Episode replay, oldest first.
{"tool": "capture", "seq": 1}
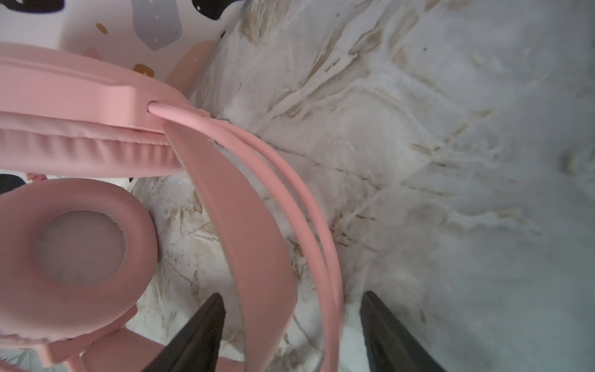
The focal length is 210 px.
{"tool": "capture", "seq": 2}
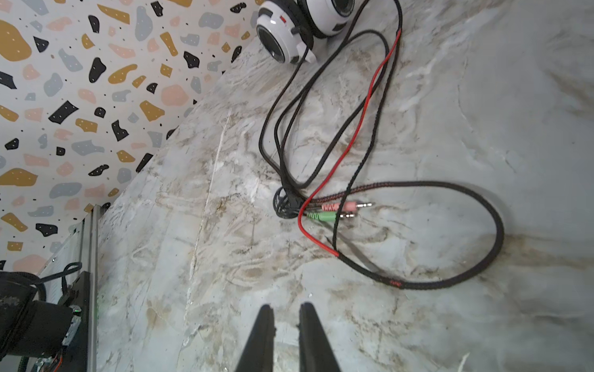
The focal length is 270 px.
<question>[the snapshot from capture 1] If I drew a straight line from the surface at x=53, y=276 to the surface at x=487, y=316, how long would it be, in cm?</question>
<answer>22.0</answer>
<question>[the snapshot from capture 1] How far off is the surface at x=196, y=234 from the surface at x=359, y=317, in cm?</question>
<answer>12.3</answer>
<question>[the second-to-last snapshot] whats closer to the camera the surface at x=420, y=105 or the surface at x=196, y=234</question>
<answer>surface at x=420, y=105</answer>
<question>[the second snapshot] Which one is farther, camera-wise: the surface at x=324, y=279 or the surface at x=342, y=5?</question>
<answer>surface at x=342, y=5</answer>
